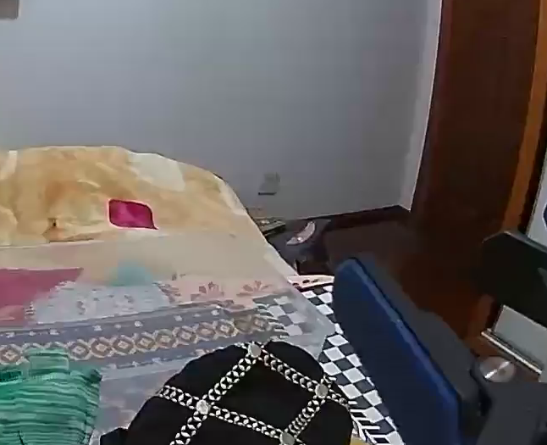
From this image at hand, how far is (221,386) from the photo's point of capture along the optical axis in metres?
0.280

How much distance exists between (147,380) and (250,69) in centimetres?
176.6

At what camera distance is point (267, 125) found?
2063mm

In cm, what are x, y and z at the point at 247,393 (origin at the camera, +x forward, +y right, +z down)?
(28.2, -1.0, 9.6)

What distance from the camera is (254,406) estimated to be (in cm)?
27.6

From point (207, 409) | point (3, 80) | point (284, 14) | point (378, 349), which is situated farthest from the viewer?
point (284, 14)

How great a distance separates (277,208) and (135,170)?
4.307ft

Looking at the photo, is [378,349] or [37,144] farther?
[37,144]

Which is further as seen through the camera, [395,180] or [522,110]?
[395,180]

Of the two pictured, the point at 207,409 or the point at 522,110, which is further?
the point at 522,110

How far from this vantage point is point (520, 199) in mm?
1422

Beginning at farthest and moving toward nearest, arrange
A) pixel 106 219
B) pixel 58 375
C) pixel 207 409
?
1. pixel 106 219
2. pixel 207 409
3. pixel 58 375

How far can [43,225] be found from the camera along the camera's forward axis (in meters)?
0.818

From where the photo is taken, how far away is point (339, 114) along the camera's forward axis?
2.252 m

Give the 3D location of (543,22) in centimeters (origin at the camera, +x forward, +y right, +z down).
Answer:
(125.3, 79.6, -48.5)

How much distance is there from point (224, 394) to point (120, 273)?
7.52 inches

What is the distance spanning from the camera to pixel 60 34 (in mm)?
1478

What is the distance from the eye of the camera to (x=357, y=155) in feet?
7.919

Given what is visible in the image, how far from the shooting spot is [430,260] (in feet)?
7.702

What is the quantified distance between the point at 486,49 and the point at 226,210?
1691mm

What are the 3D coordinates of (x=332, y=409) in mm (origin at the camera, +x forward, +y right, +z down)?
(291, 39, 109)

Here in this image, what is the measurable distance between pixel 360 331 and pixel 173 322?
0.345 m

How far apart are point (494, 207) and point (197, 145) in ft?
4.429
